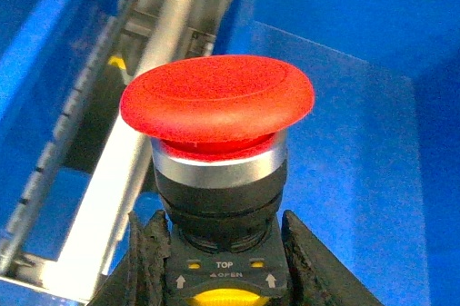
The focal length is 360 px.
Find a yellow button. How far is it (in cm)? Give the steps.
Pixel: (226, 299)
Edges: (189, 300), (268, 300)
Size in pixels = 268 - 189 = 79 px
True size ~ 1.7 cm
Distance = focal length * true size / size in pixels = 360 * 1.7 / 79 = 7.7 cm
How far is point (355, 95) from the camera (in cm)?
49.9
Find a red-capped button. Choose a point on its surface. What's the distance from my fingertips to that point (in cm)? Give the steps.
Where the fingertips would meet: pixel (224, 223), depth ~ 10.0 cm
Red-capped button: pixel (212, 103), depth ~ 6.7 cm
Ahead = object depth - fingertip depth = 6.7 - 10.0 = -3.3 cm
Right of the fingertips ~ -0.5 cm
Down from the fingertips ~ -3.0 cm
Distance = sqrt(ahead**2 + right**2 + down**2) = sqrt((-3.3)**2 + (-0.5)**2 + (-3.0)**2) = 4.5 cm
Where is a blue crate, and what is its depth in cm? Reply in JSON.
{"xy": [406, 231], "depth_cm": 43.1}
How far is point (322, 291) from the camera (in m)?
0.070
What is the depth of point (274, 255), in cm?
8.1
